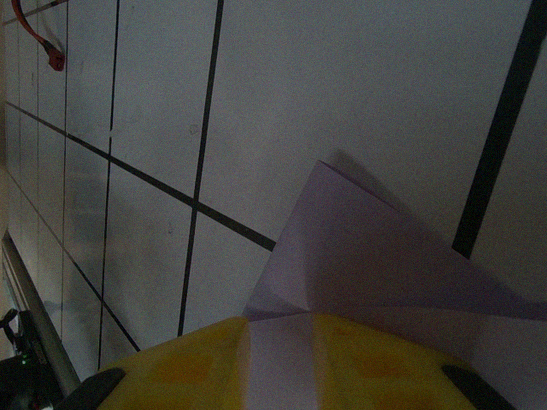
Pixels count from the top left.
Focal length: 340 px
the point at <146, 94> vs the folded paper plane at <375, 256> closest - the folded paper plane at <375, 256>
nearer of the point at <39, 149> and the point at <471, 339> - the point at <471, 339>
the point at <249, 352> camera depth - 94 mm
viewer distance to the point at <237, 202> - 122 mm
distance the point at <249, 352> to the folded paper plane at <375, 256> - 44 mm
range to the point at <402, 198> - 79 mm
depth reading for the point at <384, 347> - 71 mm
